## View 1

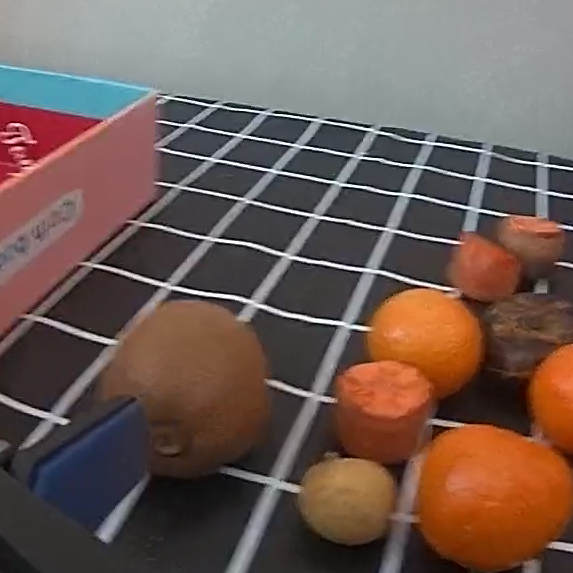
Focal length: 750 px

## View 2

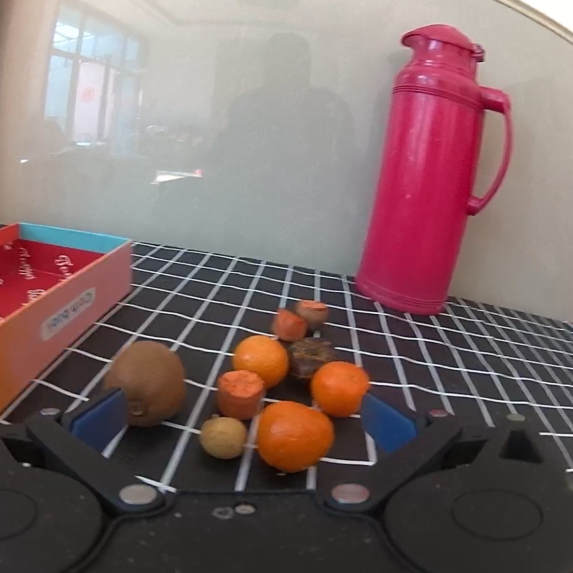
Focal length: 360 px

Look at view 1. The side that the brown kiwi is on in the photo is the left.
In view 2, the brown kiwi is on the left.
